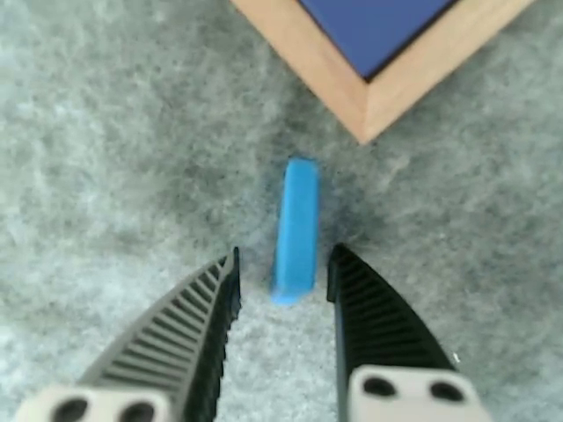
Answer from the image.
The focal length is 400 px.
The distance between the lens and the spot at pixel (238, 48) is 0.10 metres.
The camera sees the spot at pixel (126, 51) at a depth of 0.10 metres.
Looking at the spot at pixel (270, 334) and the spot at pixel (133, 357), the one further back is the spot at pixel (270, 334).
